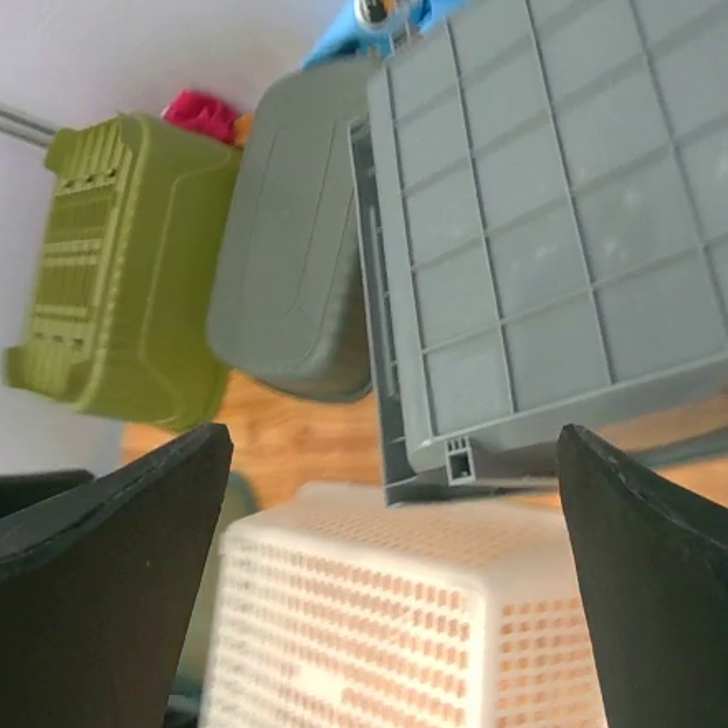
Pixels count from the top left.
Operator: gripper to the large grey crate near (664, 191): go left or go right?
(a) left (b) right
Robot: (b)
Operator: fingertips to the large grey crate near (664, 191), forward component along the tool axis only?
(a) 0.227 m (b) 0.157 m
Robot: (b)
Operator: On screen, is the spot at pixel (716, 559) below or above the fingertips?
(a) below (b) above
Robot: (a)
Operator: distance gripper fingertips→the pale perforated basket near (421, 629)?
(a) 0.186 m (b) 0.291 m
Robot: (b)
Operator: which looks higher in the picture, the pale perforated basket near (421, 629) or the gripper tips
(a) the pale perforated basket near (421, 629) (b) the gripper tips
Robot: (b)
